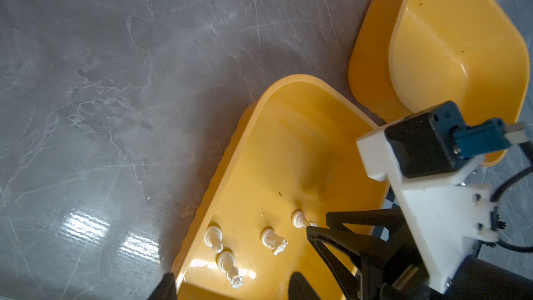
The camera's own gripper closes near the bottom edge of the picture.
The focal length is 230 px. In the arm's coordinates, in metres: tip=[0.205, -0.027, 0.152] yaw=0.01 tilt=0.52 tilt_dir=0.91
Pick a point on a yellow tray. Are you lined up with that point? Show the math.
Yellow tray: pixel (290, 165)
Going straight down, the gripper lands at: (182, 200)
Error right in the picture ≈ 0.119 m
Error up in the picture ≈ 0.029 m
Picture right, in the arm's axes = (cos(yaw), sin(yaw)) = (cos(0.01), sin(0.01)) = (1.000, 0.010)
Picture up, in the arm's axes = (-sin(yaw), cos(yaw)) = (-0.010, 1.000)
Move = error right × picture right + error up × picture up = 0.119 × (1.000, 0.010) + 0.029 × (-0.010, 1.000) = (0.119, 0.030) m
Goal = tip + move = (0.205, -0.027) + (0.119, 0.030) = (0.324, 0.003) m
Length of the move = √(0.119² + 0.030²) = 0.123 m
Lined up (within 0.02 m)? 0.123 ≥ 0.02, so no
